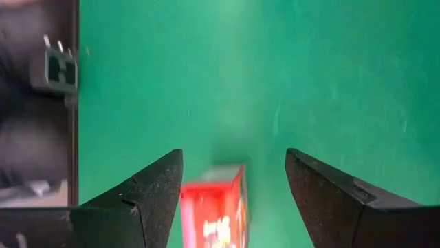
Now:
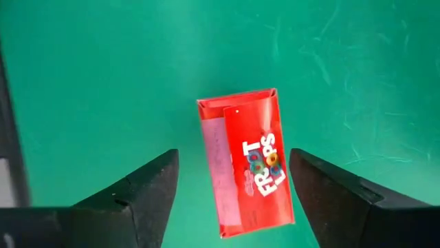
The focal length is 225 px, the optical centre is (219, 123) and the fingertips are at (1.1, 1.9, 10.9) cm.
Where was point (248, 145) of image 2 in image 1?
[208, 225]
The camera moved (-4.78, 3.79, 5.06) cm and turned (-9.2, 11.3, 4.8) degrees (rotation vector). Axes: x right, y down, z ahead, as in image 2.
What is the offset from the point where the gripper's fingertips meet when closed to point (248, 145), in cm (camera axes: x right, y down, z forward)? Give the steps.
Match in image 1: (208, 225)
Lens distortion: small
Without the rotation = (208, 225) rotated by (9.2, -11.3, -4.8) degrees = (171, 188)
Parallax in x = 171 - 248 = -77 px
Pixels from centre = 171 - 219 = -48 px
Depth = (focal length * move right - pixels from centre * move ahead) / parallax = (225 * (-4.78) - (-48) * 5.06) / (-77) = (-1075.5 - (-242.88)) / (-77) = -832.62 / (-77) = 10.8 cm
Right of the camera = (x - centre x) * depth / focal length = (248 - 219) * 10.8 / 225 = 1.4 cm
Down from the camera = (y - centre y) * depth / focal length = (145 - 123) * 10.8 / 225 = 1.1 cm
From the fingertips = (right, down, depth) - fingertips = (1.4, 1.1, 10.8) - (1.1, 1.9, 10.9) = (0.3, -0.8, -0.1) cm
If I closed now, would that point be between the fingertips? yes
